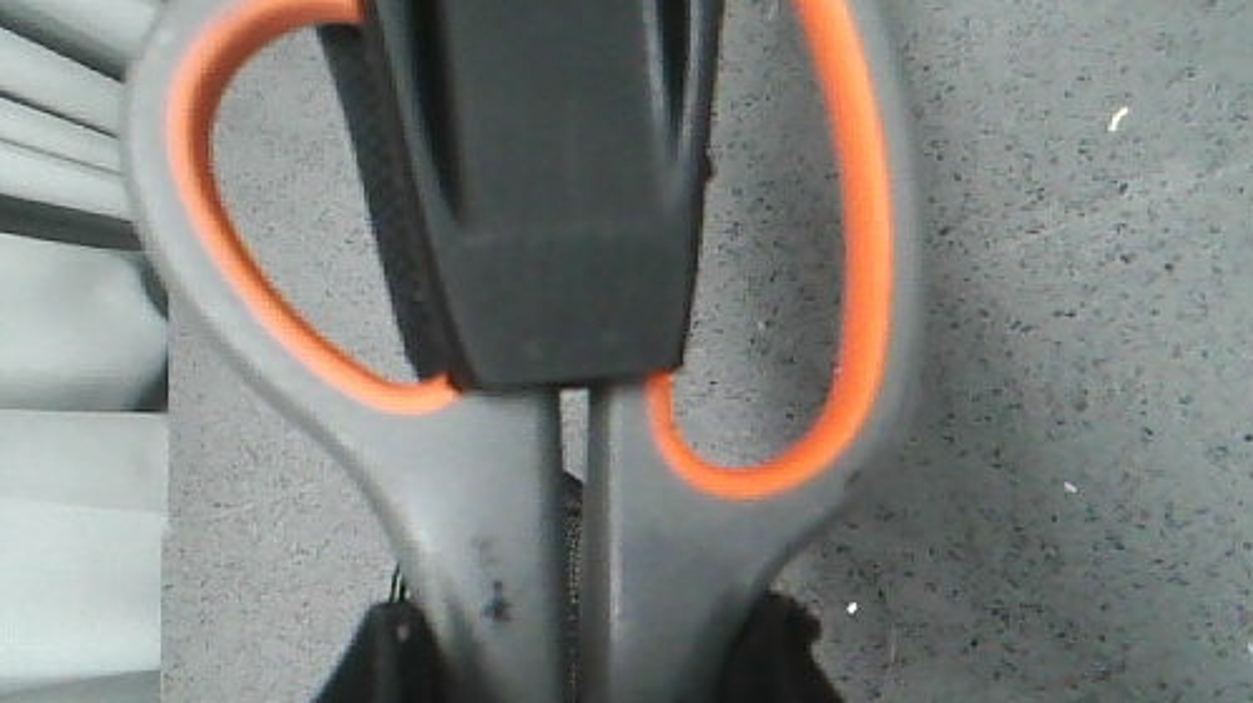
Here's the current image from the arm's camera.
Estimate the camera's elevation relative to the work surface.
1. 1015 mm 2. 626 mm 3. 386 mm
3

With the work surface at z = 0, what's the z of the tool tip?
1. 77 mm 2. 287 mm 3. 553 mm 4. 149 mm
2

